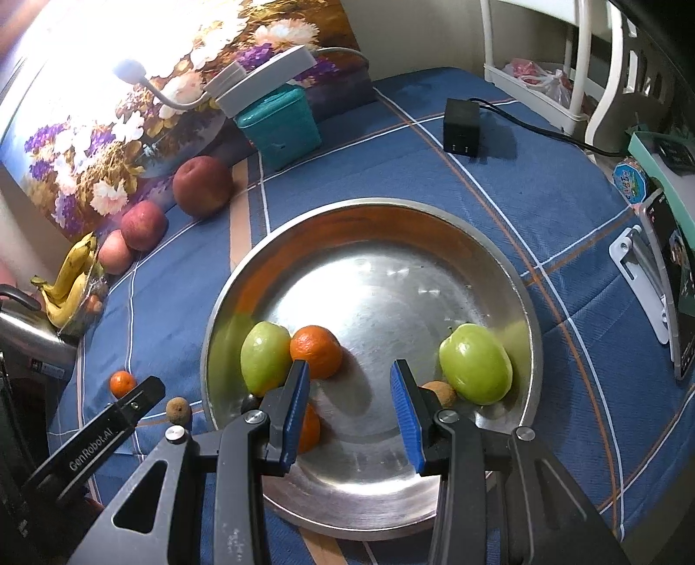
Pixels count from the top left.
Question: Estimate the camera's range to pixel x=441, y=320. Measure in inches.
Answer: Approximately 7.0 inches

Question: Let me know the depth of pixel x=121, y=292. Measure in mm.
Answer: Approximately 306 millimetres

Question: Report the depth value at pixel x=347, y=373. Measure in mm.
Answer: Approximately 184 millimetres

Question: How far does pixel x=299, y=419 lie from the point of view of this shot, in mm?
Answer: Approximately 89 millimetres

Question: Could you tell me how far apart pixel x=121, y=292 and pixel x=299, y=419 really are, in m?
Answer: Approximately 0.401 metres

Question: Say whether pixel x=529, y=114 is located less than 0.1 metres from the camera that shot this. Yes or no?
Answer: No

